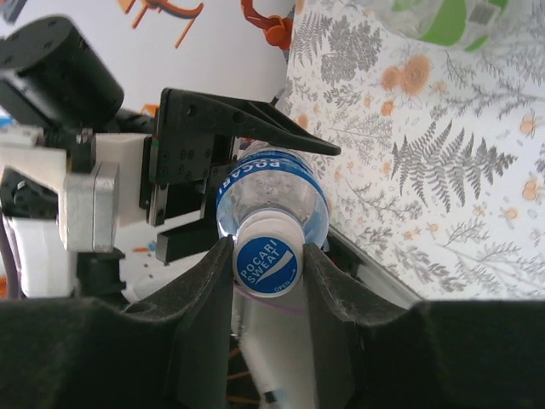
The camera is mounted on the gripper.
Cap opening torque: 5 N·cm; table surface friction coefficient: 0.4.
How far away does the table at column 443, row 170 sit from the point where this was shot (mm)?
About 380 mm
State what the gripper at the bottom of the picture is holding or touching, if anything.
The bottle's blue and white cap
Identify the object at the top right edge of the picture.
It is a clear bottle with a green label, partly out of view.
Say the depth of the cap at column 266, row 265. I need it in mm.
About 132 mm
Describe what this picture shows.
A wrist camera looks past two dark gripper fingers at a capped bottle that another robot gripper is also reaching around, beside a table with a plant and flower pattern.
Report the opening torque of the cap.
The cap's opening torque is 5 N·cm.
